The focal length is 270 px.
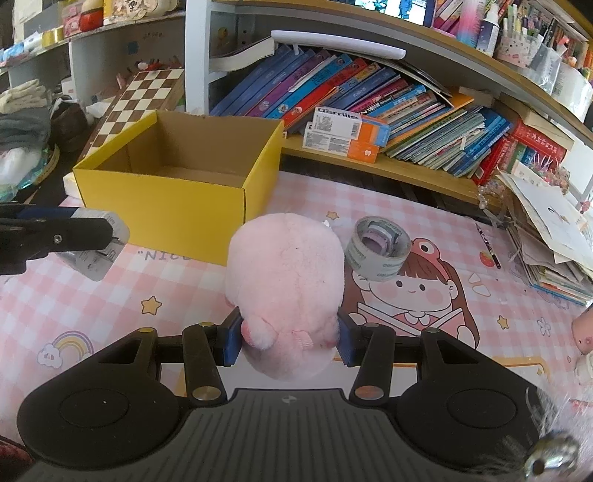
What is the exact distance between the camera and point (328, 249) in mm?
138

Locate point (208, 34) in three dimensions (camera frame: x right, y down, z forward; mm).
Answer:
(-135, -365, 357)

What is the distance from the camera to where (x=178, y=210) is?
28.7cm

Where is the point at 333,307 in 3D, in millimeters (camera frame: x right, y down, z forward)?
(21, 27, 120)

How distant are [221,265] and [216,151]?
0.749ft

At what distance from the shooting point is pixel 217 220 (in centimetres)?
28.9

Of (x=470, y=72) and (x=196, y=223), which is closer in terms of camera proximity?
(x=196, y=223)

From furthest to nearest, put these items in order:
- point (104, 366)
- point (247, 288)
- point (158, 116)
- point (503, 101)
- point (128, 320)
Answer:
point (503, 101) → point (158, 116) → point (128, 320) → point (247, 288) → point (104, 366)

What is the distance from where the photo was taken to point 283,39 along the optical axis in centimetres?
34.5

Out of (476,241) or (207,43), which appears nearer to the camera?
(207,43)

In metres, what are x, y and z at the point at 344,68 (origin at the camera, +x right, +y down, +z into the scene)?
(0.110, -0.341, 0.441)

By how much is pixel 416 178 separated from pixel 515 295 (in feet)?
0.980

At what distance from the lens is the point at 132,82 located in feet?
1.527

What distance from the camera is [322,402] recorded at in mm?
53

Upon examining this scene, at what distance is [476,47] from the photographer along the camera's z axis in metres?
0.305

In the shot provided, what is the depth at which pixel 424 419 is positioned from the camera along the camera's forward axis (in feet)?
0.143

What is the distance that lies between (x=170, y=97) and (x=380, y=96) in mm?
413

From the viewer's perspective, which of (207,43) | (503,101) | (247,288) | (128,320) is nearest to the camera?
(247,288)

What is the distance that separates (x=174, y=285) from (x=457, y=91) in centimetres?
67.6

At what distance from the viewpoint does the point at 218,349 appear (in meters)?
0.092

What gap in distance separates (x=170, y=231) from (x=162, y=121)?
0.818 ft

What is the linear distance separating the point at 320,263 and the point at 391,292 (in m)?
0.250

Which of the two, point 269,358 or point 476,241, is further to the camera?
point 476,241
